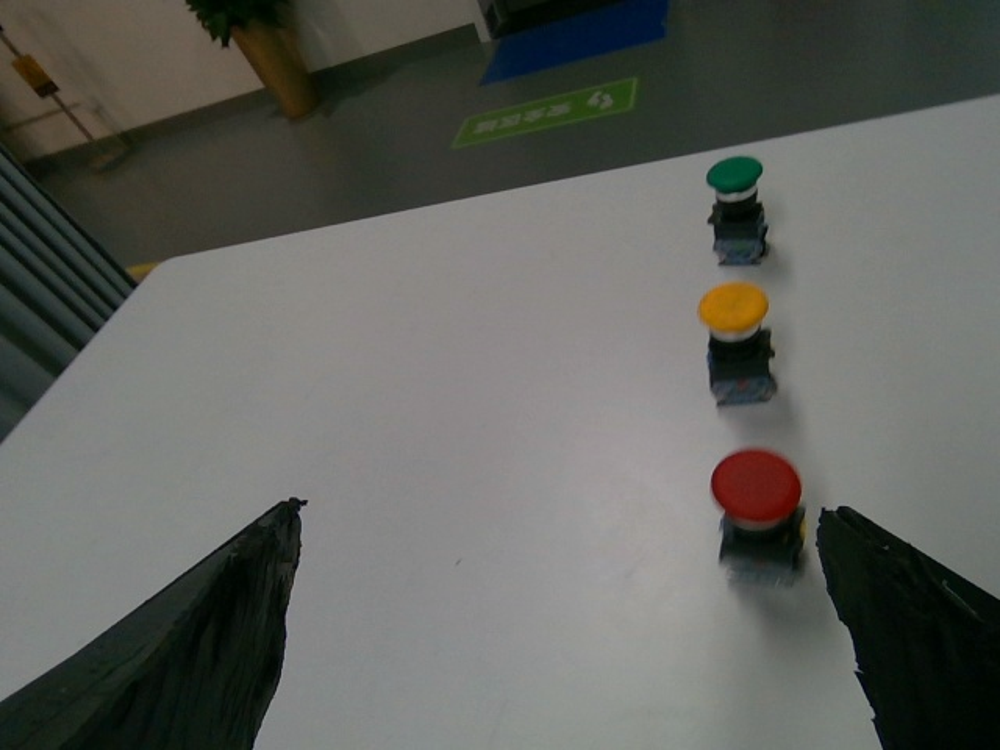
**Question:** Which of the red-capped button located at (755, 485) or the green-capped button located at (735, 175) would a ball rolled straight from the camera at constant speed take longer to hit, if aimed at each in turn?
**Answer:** the green-capped button

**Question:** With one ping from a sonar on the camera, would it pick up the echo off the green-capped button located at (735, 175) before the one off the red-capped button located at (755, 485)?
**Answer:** no

